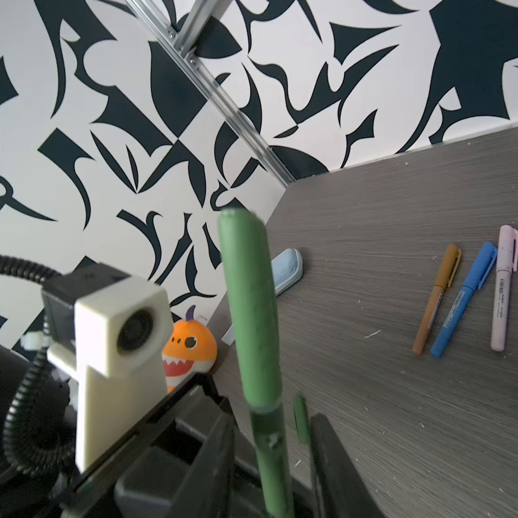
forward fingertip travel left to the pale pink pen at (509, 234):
240 millimeters
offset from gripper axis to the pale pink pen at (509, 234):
right by 256 millimeters / down by 31 millimeters
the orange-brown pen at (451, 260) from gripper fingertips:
340 millimeters
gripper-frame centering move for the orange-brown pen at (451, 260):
right by 211 millimeters / down by 69 millimeters
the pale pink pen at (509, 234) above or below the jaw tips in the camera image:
above
